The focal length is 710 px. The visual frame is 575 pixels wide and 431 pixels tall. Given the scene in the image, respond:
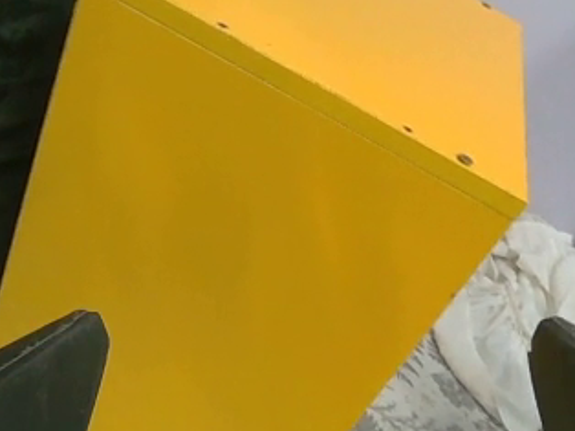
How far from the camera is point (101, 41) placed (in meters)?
0.358

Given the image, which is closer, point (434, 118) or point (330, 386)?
point (434, 118)

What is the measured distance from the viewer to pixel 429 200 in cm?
35.4

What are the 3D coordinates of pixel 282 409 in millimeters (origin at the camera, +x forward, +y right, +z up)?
(451, -3, -124)

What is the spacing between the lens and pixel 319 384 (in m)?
0.433

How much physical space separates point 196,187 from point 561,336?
27.8 centimetres

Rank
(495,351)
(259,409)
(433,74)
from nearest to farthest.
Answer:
(433,74), (259,409), (495,351)

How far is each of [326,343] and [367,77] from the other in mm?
154

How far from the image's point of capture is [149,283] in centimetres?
42.7

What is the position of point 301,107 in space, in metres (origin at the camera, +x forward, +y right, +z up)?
(0.347, 0.007, 0.052)

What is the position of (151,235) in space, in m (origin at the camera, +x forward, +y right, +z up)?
(0.410, -0.077, -0.012)

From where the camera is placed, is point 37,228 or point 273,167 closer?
point 273,167

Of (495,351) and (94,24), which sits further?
(495,351)

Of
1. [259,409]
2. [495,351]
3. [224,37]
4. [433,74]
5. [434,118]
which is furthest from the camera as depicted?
[495,351]

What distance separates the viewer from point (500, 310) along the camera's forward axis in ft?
2.867

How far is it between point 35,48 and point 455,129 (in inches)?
9.17

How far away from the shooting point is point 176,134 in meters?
0.373

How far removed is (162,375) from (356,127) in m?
0.220

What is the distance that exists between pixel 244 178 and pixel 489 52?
241 mm

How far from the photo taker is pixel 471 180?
1.121ft

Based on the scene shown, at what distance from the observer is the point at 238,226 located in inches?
15.39

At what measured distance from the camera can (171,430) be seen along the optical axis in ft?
1.601

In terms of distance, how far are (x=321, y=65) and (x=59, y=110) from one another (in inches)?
5.55
